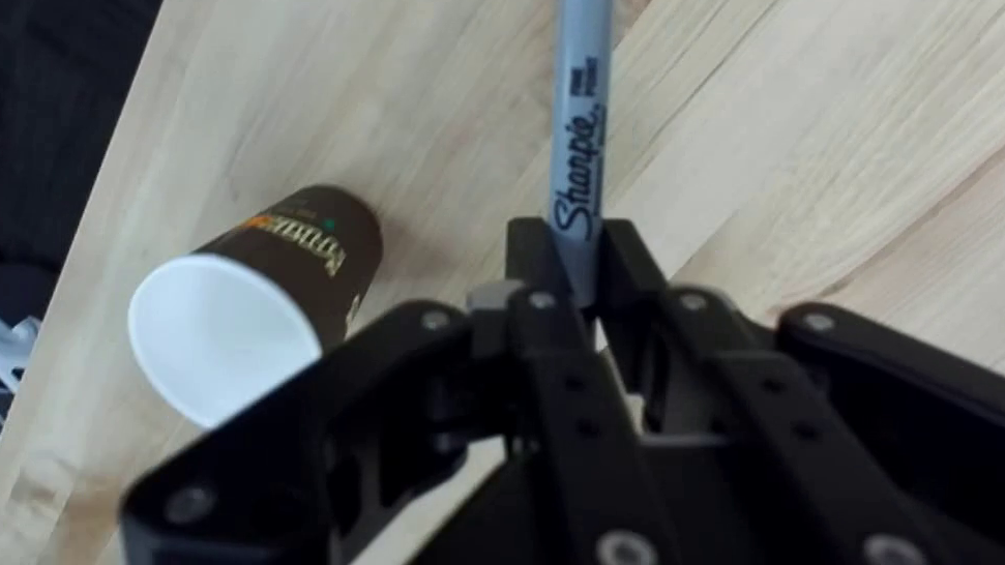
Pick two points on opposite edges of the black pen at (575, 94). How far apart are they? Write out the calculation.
Real size ≈ 1.1 cm
Edge pixels: (553, 93), (607, 96)
Size in the image = √((607 - 553)² + (96 - 93)²) = 54 px
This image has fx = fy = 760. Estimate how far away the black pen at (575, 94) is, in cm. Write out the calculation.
Distance from the camera = focal length × real size / size in the image = 760 × 1.1 / 54 = 15.5 cm
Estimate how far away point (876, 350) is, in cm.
11.3
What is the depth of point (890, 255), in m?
0.33
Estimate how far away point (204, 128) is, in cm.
40.2
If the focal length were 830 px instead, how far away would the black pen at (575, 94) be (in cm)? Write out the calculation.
Distance from the camera = focal length × real size / size in the image = 830 × 1.1 / 54 = 16.9 cm
